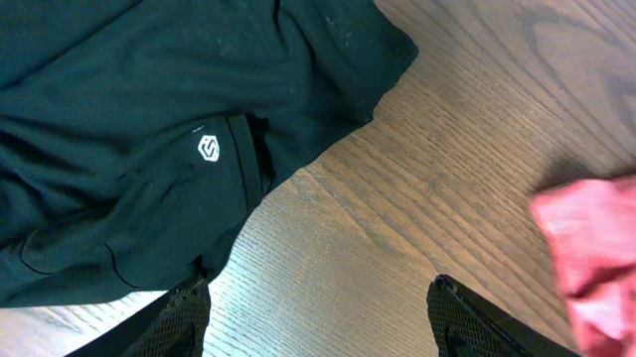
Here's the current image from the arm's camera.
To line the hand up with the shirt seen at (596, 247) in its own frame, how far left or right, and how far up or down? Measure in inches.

right by 10.1 / down by 4.6

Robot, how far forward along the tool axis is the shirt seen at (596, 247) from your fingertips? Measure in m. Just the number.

0.168

